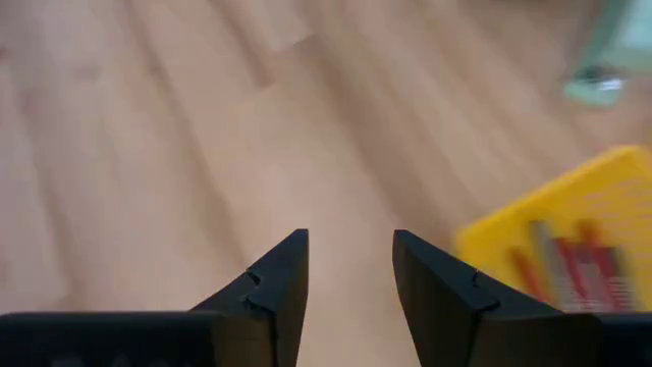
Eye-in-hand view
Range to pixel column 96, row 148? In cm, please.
Approximately 28.9 centimetres.

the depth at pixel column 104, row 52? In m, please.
Looks like 0.317 metres.

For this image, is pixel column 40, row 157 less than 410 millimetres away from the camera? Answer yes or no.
Yes.

